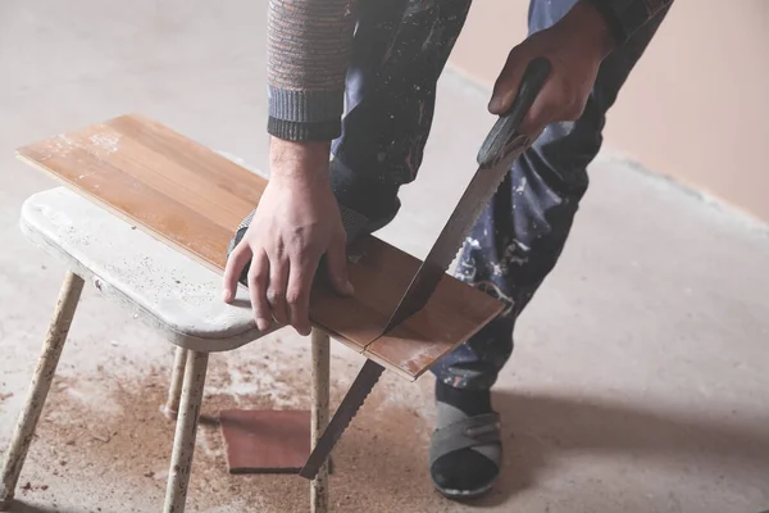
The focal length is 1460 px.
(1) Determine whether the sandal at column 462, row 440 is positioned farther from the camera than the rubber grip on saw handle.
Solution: Yes
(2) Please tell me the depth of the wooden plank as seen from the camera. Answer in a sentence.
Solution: Seen from the camera, the wooden plank lies at a depth of 1.83 meters.
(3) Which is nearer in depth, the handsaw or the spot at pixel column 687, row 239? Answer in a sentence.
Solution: Between the handsaw and the spot at pixel column 687, row 239, the one more in the foreground is the handsaw.
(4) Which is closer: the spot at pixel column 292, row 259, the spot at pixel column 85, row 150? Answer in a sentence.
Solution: In this photo, of the spot at pixel column 292, row 259 and the spot at pixel column 85, row 150, the one closer to the camera is the spot at pixel column 292, row 259.
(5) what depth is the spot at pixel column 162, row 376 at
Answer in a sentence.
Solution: The spot at pixel column 162, row 376 sits 2.18 meters from the camera.
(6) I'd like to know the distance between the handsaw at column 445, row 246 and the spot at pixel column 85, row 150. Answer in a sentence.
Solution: In the real scene, the handsaw at column 445, row 246 and the spot at pixel column 85, row 150 are separated by 0.51 meters, point to point.
